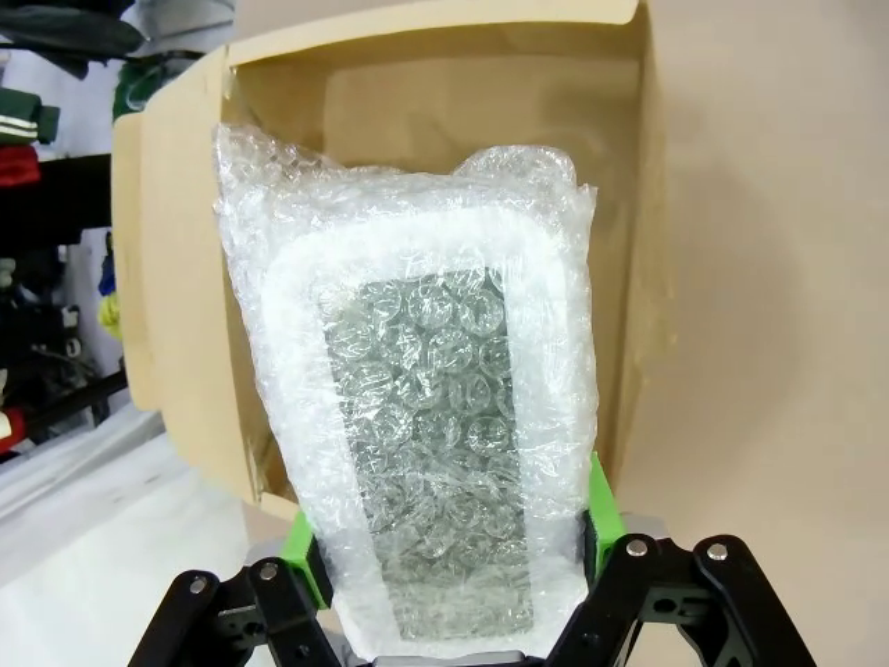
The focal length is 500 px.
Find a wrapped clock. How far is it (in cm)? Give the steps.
Pixel: (431, 417)
Endpoints: (259, 393), (597, 388)
Span in the image = √((597 - 259)² + (393 - 388)²) = 338 px
True span ≈ 7.6 cm
Depth = focal length · true span / span in the image = 500 · 7.6 / 338 = 11.2 cm
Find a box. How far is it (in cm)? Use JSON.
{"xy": [417, 84], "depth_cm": 24.9}
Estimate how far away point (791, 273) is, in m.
0.213
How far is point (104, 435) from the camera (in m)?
1.403
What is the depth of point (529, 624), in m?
0.124
